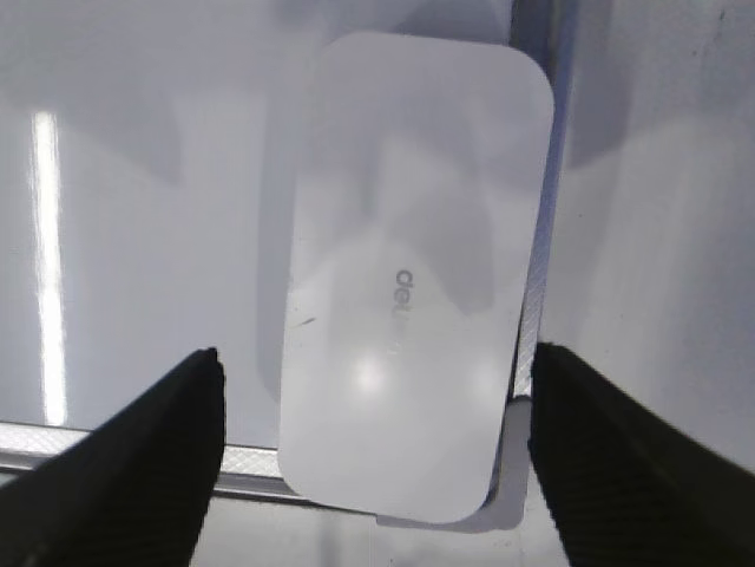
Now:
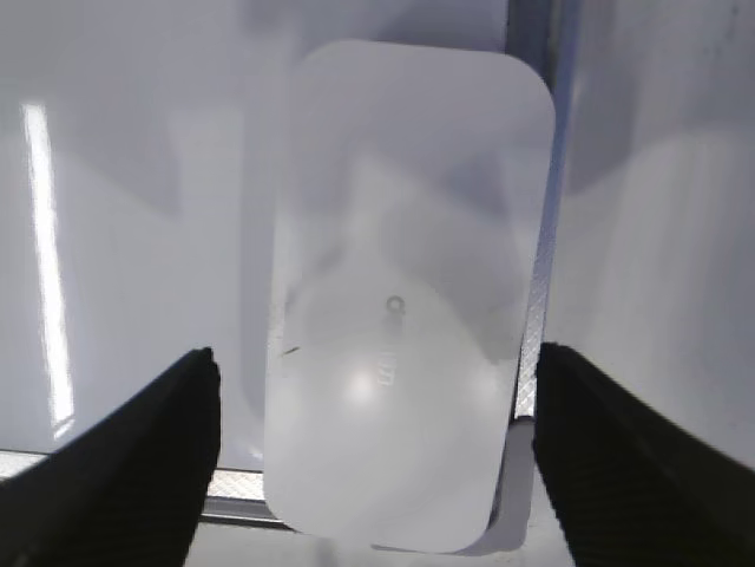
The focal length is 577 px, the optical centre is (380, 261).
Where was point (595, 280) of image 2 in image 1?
[593, 265]
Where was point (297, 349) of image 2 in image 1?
[313, 320]
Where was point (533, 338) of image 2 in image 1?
[531, 320]
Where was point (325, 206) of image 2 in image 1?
[337, 188]
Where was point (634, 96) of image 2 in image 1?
[630, 89]
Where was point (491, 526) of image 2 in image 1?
[489, 502]
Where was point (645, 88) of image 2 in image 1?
[641, 81]
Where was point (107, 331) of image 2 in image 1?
[127, 313]
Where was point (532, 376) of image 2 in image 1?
[530, 357]
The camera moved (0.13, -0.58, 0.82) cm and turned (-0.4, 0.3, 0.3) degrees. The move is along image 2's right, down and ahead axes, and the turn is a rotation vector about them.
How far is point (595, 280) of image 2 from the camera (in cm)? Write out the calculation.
Match in image 1: (593, 265)
Lens distortion: small
Without the rotation = (593, 265) rotated by (0.4, -0.3, -0.3) degrees = (590, 260)
Shift in y = 260 − 280 = -20 px
Pixels from centre = 260 − 261 = -1 px
Depth = (focal length × move down − pixels from centre × move ahead) / shift = (577 × (-0.58) − (-1) × 0.82) / (-20) = (-334.66 − (-0.82)) / (-20) = -333.84 / (-20) = 16.7 cm
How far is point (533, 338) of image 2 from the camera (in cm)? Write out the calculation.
Match in image 1: (531, 320)
Lens distortion: small
Without the rotation = (531, 320) rotated by (0.4, -0.3, -0.3) degrees = (528, 315)
Shift in y = 315 − 338 = -23 px
Pixels from centre = 315 − 261 = 54 px
Depth = (focal length × move down − pixels from centre × move ahead) / shift = (577 × (-0.58) − 54 × 0.82) / (-23) = (-334.66 − 44.28) / (-23) = -378.94 / (-23) = 16.5 cm
